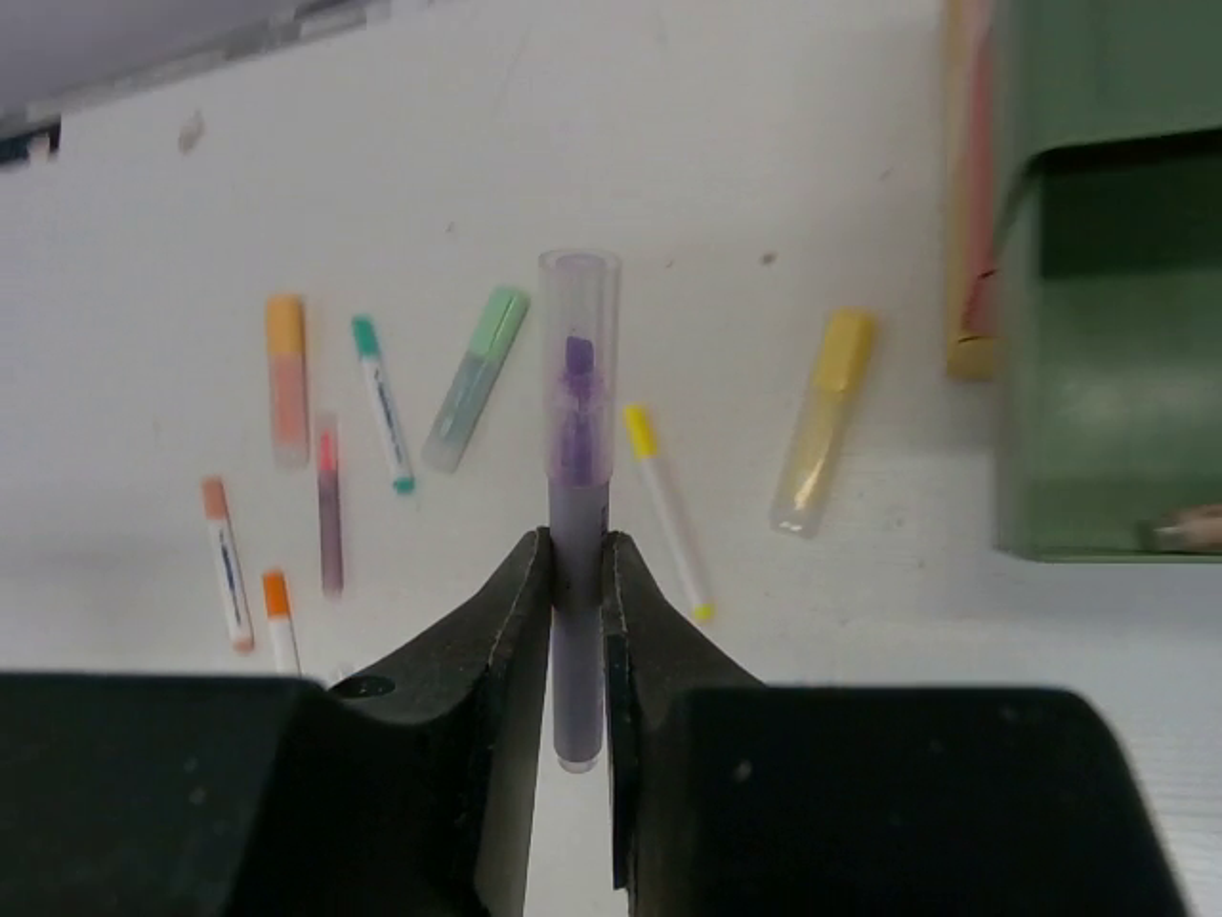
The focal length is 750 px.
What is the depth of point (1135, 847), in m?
0.03
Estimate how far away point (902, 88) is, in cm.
40.0
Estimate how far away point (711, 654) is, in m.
0.09
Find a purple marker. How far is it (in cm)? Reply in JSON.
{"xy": [575, 469], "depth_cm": 13.2}
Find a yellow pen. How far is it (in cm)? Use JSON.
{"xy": [837, 373], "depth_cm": 37.9}
